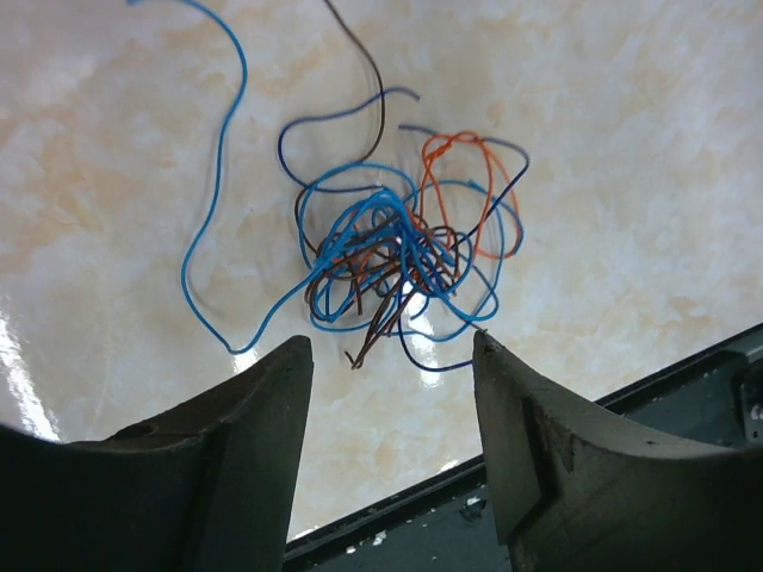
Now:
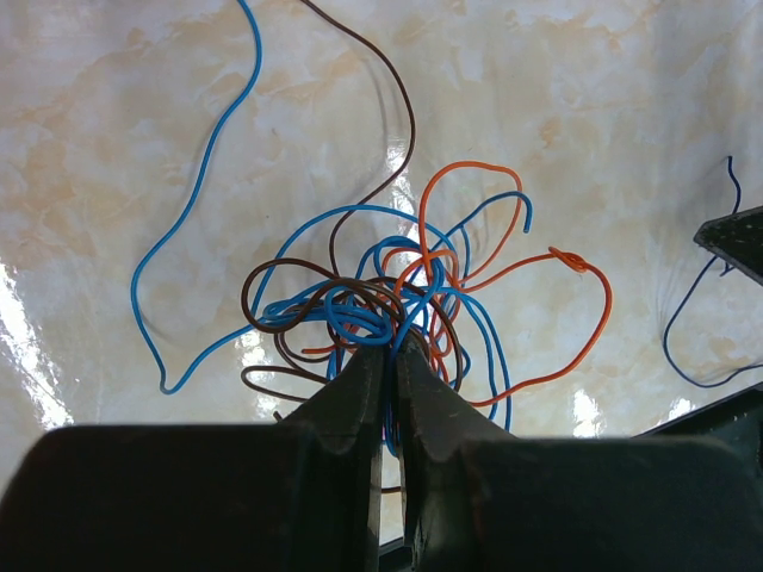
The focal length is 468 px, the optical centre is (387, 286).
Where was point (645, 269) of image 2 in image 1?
[599, 234]
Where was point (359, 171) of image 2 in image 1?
[329, 151]
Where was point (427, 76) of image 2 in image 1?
[382, 69]
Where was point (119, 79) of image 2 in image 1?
[119, 80]
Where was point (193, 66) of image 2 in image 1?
[181, 67]
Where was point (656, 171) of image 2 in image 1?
[598, 144]
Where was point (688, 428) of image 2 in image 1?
[661, 385]
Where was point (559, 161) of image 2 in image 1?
[508, 138]
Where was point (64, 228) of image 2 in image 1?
[76, 207]
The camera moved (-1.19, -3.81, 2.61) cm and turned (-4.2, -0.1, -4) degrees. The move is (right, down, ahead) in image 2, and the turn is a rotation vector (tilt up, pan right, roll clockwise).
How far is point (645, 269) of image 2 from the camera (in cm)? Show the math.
In image 1: (599, 234)
Lens distortion: small
With the camera's turn undone = (599, 234) rotated by (4.2, 0.1, 4) degrees = (606, 214)
Disparity in y = 214 - 269 = -55 px
Pixels from centre = 214 - 286 = -72 px
Depth = (focal length * move down - pixels from centre * move ahead) / disparity = (468 * (-3.81) - (-72) * 2.61) / (-55) = (-1783.08 - (-187.92)) / (-55) = -1595.16 / (-55) = 29.0 cm
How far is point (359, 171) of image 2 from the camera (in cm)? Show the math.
In image 1: (329, 151)
Lens distortion: small
With the camera's turn undone = (329, 151) rotated by (4.2, 0.1, 4) degrees = (339, 109)
Disparity in y = 109 - 171 = -62 px
Pixels from centre = 109 - 286 = -177 px
Depth = (focal length * move down - pixels from centre * move ahead) / disparity = (468 * (-3.81) - (-177) * 2.61) / (-62) = (-1783.08 - (-461.97)) / (-62) = -1321.11 / (-62) = 21.3 cm
